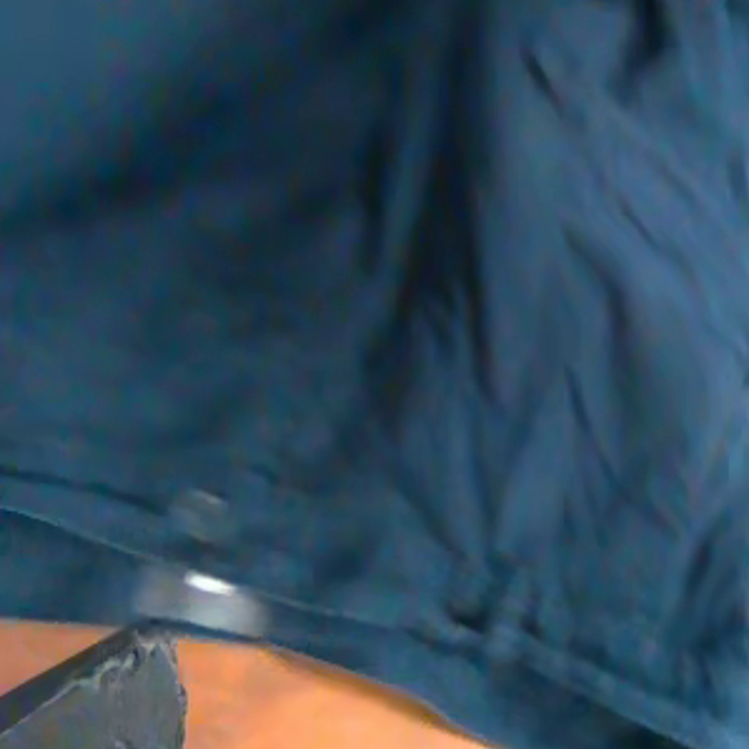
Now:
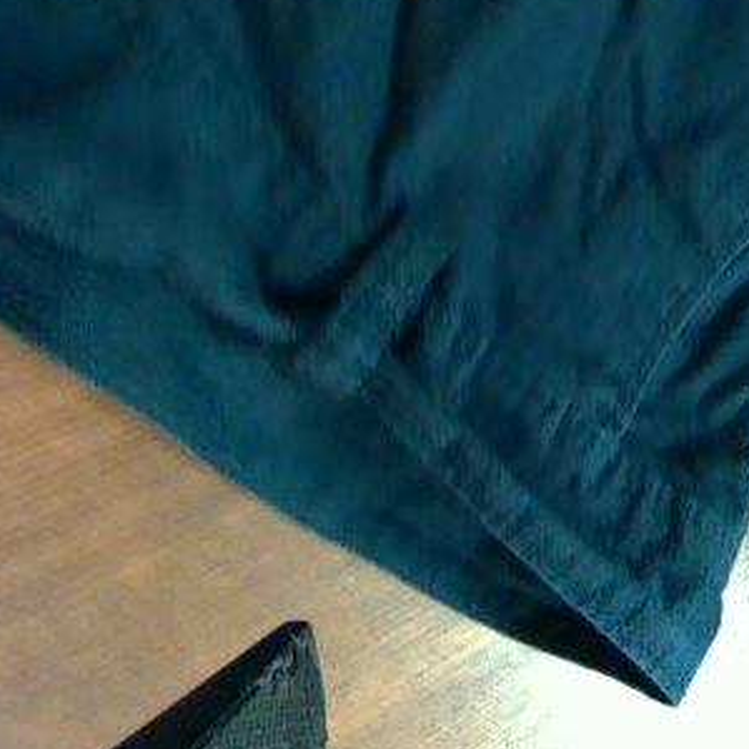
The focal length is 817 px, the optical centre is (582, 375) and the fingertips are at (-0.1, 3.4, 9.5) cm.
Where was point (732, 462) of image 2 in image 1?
[733, 634]
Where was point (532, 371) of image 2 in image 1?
[595, 618]
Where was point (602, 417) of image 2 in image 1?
[642, 631]
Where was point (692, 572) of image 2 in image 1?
[726, 699]
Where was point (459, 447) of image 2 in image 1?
[573, 666]
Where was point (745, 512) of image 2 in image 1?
out of view
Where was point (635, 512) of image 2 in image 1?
[680, 676]
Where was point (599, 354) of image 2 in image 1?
[629, 599]
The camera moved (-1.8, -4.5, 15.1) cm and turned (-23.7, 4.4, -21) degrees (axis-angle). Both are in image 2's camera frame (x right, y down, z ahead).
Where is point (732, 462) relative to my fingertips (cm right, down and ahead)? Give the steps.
Match in image 1: (733, 634)
Lens distortion: small
Corrected for the turn = (733, 634) rotated by (23.7, -4.4, 21) degrees = (627, 317)
Parallax in y = 317 - 462 = -145 px
Pixels from centre = 317 - 375 = -58 px
Depth = (focal length * move down - pixels from centre * move ahead) / parallax = (817 * (-4.5) - (-58) * 15.1) / (-145) = (-3676.5 - (-875.8)) / (-145) = -2800.7 / (-145) = 19.3 cm
Right of the camera = (x - centre x) * depth / focal length = (732 - 582) * 19.3 / 817 = 3.5 cm
Down from the camera = (y - centre y) * depth / focal length = (462 - 375) * 19.3 / 817 = 2.1 cm
Offset = (right, down, depth) - fingertips = (3.5, 2.1, 19.3) - (-0.1, 3.4, 9.5) = (3.6, -1.3, 9.8) cm
Between the fingers? no
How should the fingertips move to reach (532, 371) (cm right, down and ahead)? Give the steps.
Match in image 1: (595, 618)
Lens distortion: small
Corrected for the turn = (595, 618) rotated by (23.7, -4.4, 21) degrees = (509, 258)
Parallax in y = 258 - 371 = -113 px
Pixels from centre = 258 - 375 = -117 px
Depth = (focal length * move down - pixels from centre * move ahead) / parallax = (817 * (-4.5) - (-117) * 15.1) / (-113) = (-3676.5 - (-1766.7)) / (-113) = -1909.8 / (-113) = 16.9 cm
Right of the camera = (x - centre x) * depth / focal length = (532 - 582) * 16.9 / 817 = -1.0 cm
Down from the camera = (y - centre y) * depth / focal length = (371 - 375) * 16.9 / 817 = -0.1 cm
Offset = (right, down, depth) - fingertips = (-1.0, -0.1, 16.9) - (-0.1, 3.4, 9.5) = (-0.9, -3.5, 7.4) cm
Between the fingers? no
